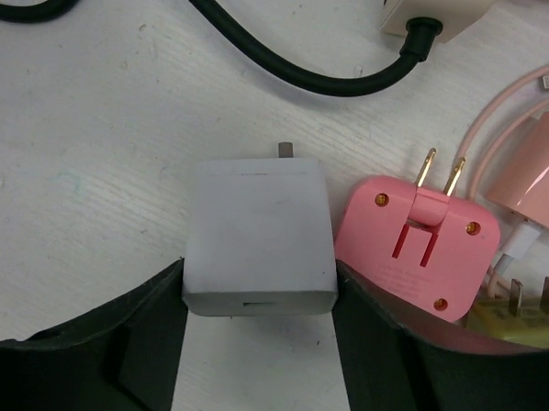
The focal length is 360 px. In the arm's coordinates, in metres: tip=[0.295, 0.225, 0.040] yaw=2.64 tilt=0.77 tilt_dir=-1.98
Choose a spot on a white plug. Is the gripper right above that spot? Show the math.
White plug: at (458, 18)
Spot straight below the gripper: (259, 269)
Error right in the picture ≈ 0.071 m
Error up in the picture ≈ 0.093 m
Picture right, in the arm's axes = (cos(yaw), sin(yaw)) = (cos(2.64), sin(2.64)) = (-0.877, 0.481)
Picture up, in the arm's axes = (-sin(yaw), cos(yaw)) = (-0.481, -0.877)
Move = error right × picture right + error up × picture up = 0.071 × (-0.877, 0.481) + 0.093 × (-0.481, -0.877) = (-0.107, -0.047) m
Goal = tip + move = (0.295, 0.225) + (-0.107, -0.047) = (0.188, 0.178) m
Length of the move = √((-0.107)² + (-0.047)²) = 0.117 m
Lined up (within 0.02 m)? 0.117 ≥ 0.02, so no
